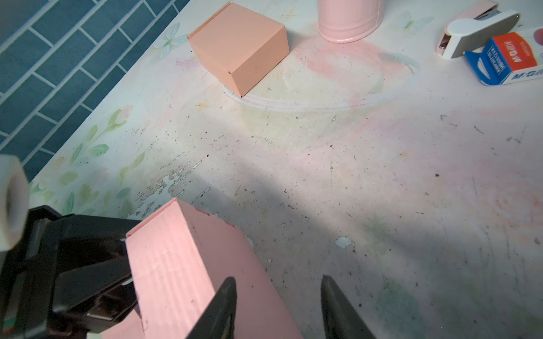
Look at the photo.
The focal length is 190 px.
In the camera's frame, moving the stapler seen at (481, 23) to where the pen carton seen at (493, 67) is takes 0.015 m right, 0.042 m down and 0.002 m forward.
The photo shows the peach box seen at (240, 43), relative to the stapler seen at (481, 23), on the left.
